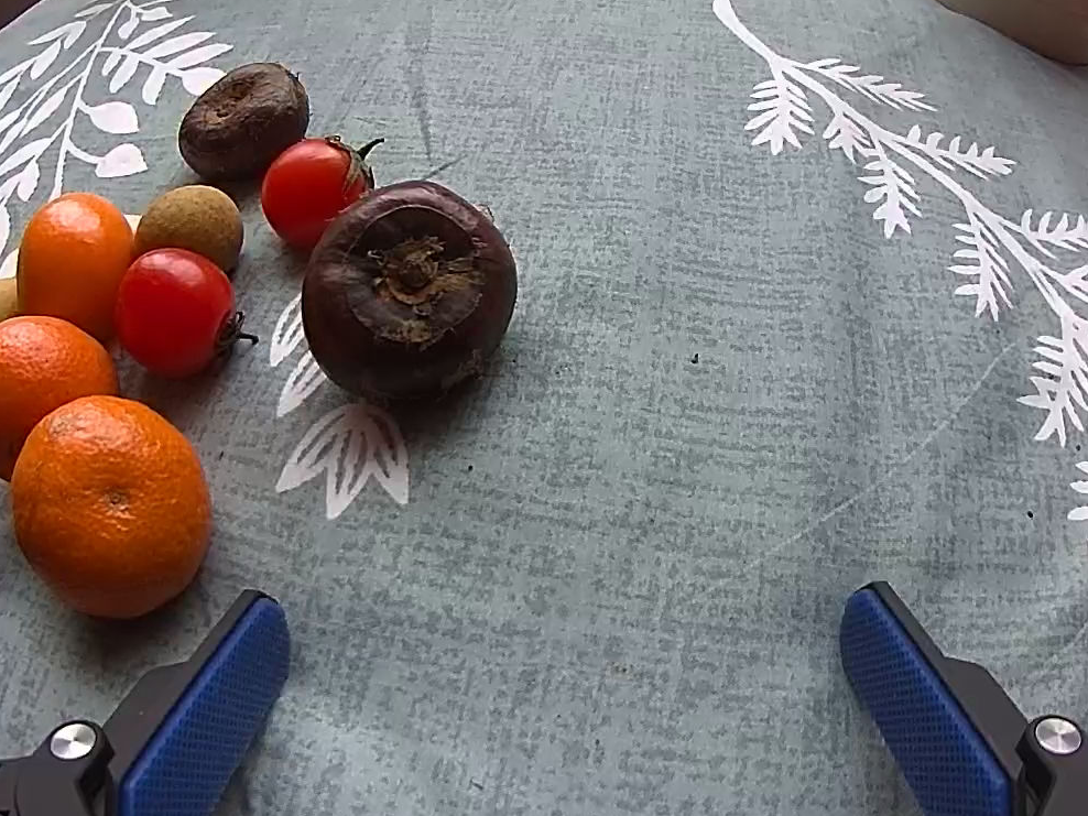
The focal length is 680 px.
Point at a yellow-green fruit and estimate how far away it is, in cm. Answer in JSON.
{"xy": [199, 219], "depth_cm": 14.3}
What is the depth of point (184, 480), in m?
0.11
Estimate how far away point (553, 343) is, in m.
0.14
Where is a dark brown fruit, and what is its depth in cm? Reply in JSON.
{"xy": [408, 289], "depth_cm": 12.4}
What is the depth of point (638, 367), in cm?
14.0
